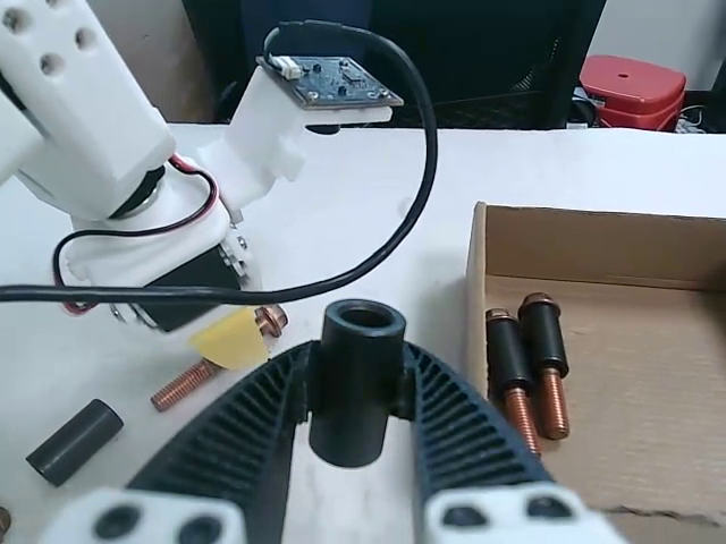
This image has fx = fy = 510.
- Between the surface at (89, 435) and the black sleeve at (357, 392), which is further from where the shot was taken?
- the surface at (89, 435)
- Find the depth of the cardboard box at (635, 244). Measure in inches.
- about 11.4 in
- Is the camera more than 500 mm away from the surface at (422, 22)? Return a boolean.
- true
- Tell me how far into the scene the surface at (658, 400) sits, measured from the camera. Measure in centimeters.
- about 25.1 cm
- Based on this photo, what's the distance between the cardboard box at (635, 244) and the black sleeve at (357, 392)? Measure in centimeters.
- about 22.6 cm
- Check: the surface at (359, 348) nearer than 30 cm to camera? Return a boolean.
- true
